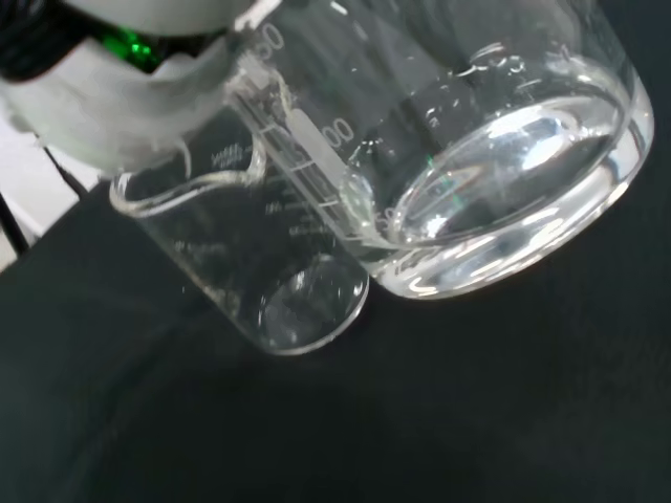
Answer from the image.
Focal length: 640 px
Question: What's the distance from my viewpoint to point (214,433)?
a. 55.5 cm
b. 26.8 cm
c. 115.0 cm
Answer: b.

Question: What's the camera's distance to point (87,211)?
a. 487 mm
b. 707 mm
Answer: a.

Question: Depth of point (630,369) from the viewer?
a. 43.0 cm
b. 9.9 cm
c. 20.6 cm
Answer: c.

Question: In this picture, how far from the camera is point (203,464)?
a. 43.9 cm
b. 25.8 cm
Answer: b.

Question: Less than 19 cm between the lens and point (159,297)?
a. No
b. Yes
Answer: a.

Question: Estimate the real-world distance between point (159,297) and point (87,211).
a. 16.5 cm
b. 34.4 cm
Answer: a.

